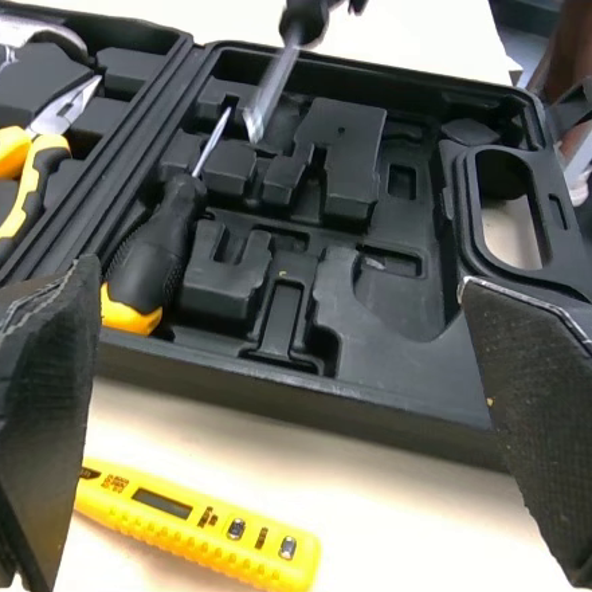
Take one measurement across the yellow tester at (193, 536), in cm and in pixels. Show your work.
True size ≈ 1.9 cm
Opposite edges: (185, 559), (210, 495)
Size in the image = √((210 − 185)² + (559 − 495)²) = 69 px
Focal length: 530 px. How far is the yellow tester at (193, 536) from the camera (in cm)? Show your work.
Distance from the camera = focal length × true size ÷ size in the image = 530 × 1.9 ÷ 69 = 14.6 cm
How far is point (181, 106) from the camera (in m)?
0.266
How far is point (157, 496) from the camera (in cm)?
16.0
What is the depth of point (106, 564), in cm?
15.5
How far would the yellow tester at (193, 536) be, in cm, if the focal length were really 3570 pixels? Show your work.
Distance from the camera = focal length × true size ÷ size in the image = 3570 × 1.9 ÷ 69 = 98.3 cm
